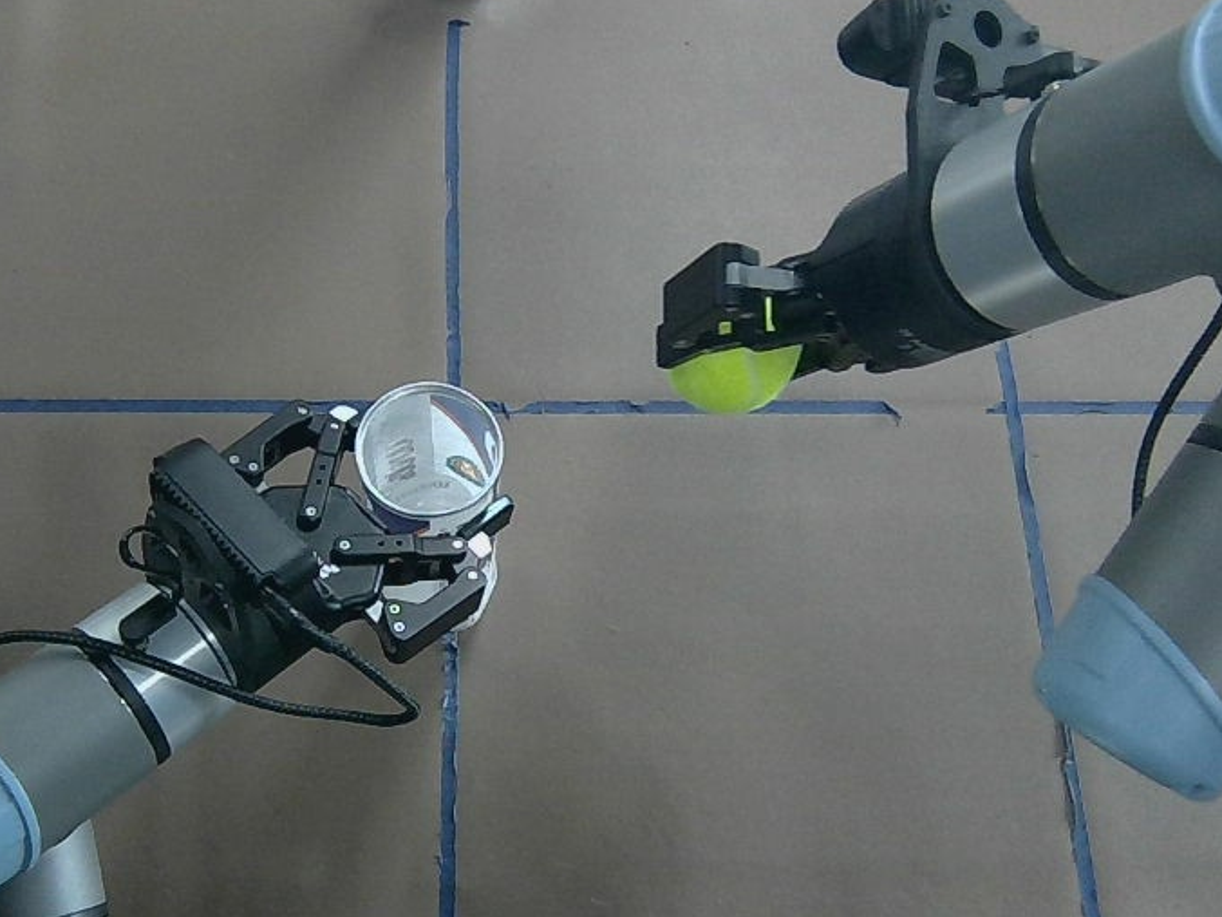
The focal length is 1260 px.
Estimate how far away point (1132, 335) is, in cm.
92.2
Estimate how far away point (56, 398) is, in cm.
89.8
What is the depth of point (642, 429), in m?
0.891
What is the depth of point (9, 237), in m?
0.941
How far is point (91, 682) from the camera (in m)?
0.550
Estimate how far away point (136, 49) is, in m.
1.013
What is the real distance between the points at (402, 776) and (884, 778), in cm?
30.8
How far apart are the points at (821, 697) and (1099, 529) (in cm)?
23.3
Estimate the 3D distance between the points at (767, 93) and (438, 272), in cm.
30.6
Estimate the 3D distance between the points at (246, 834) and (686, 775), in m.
0.280
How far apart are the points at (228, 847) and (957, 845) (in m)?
0.456
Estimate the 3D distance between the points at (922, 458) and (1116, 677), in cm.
49.1
